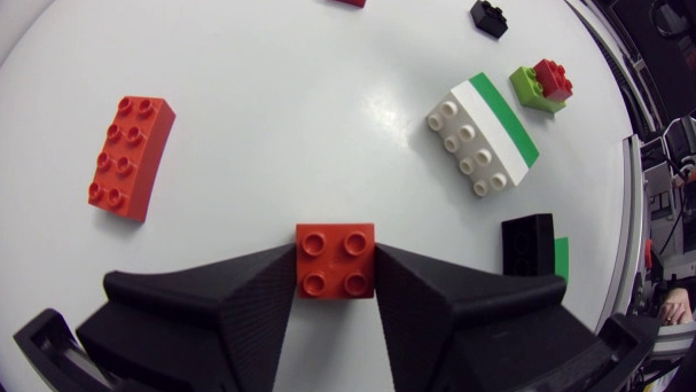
[INFO] the spot at pixel 248,40 distance from viewpoint: 139 millimeters
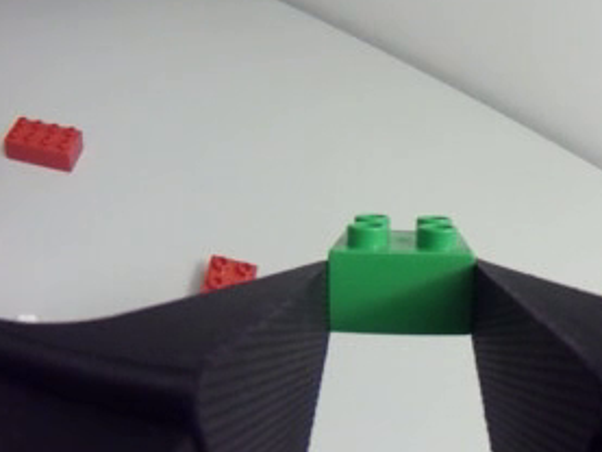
[INFO] the spot at pixel 316,22 distance from viewpoint: 665 millimeters
